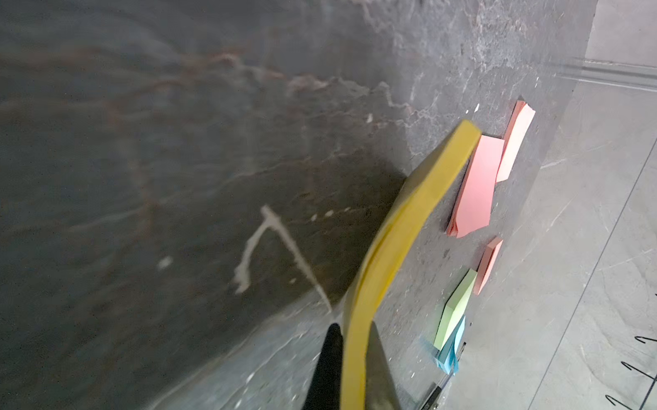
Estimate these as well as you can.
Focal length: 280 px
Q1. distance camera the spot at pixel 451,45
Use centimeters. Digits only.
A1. 11.4

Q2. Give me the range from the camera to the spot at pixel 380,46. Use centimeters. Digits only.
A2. 8.4

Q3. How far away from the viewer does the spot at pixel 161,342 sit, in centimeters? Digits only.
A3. 7.2

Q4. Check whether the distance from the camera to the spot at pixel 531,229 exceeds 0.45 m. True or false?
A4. True.

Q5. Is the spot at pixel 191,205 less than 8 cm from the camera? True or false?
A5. True.

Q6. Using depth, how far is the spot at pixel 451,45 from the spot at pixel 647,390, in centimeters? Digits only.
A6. 85.5

